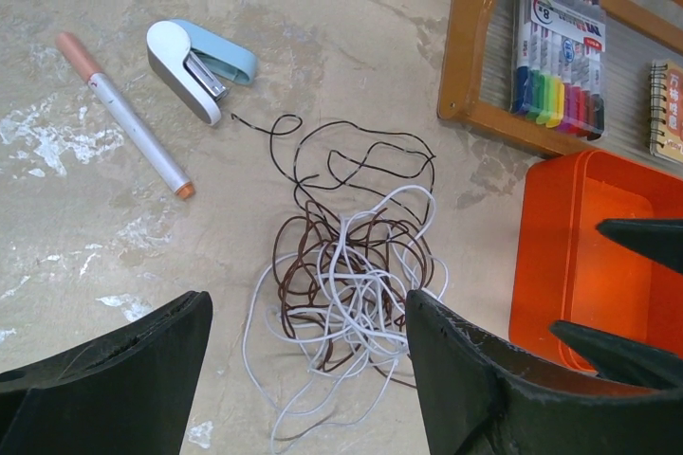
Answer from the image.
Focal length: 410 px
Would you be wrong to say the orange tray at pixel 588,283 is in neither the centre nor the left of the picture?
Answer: no
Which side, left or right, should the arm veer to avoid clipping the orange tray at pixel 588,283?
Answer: left
